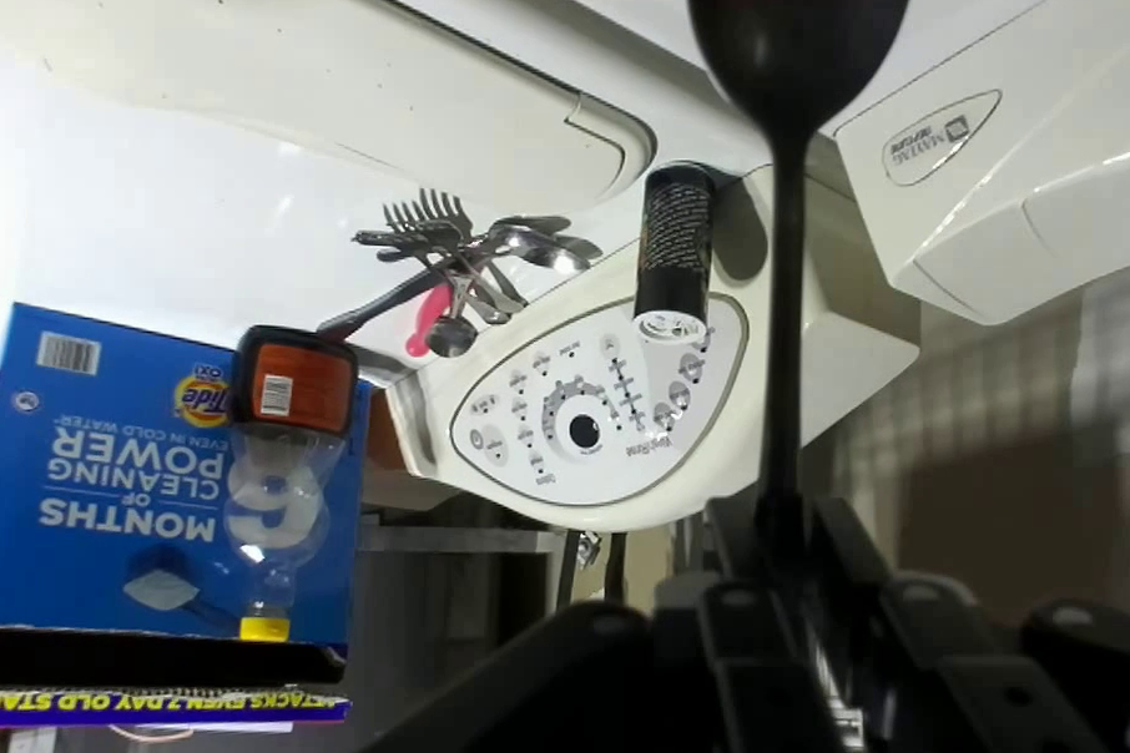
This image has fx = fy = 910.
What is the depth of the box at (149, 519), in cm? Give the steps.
Actual span ≈ 31.0 cm
Opposite edges: (133, 722), (164, 337)
Span in pixels = sqrt((164 - 133)^2 + (722 - 337)^2) = 386 px
Distance = focal length * actual span / span in pixels = 910 * 31.0 / 386 = 73.1 cm
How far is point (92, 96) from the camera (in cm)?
45.7
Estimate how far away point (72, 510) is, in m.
0.70
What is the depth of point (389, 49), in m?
0.41
